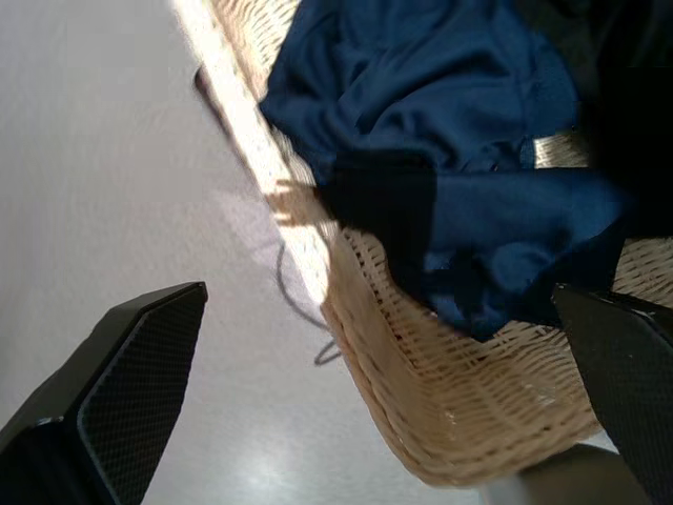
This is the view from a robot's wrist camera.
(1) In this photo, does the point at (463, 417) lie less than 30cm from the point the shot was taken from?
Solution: Yes
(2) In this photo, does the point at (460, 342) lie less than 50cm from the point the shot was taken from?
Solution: Yes
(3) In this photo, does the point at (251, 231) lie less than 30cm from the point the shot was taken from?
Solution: No
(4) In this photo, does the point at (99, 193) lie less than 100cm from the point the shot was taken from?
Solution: Yes
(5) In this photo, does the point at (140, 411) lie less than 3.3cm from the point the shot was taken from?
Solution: No
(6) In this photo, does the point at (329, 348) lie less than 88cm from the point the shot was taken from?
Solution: Yes
